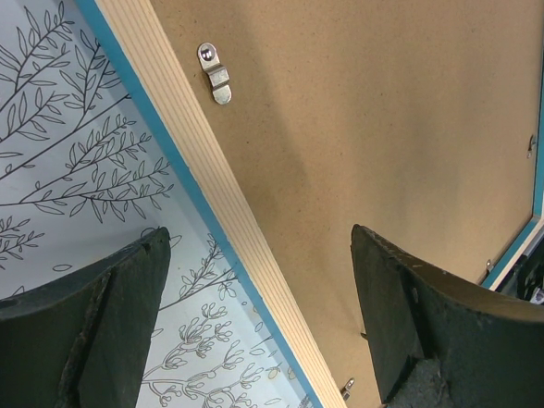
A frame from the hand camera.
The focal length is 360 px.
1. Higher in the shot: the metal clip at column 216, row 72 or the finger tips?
the metal clip at column 216, row 72
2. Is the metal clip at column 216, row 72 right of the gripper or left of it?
left
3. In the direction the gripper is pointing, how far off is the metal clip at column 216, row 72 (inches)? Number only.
1.5
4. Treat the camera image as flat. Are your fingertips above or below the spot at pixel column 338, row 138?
below
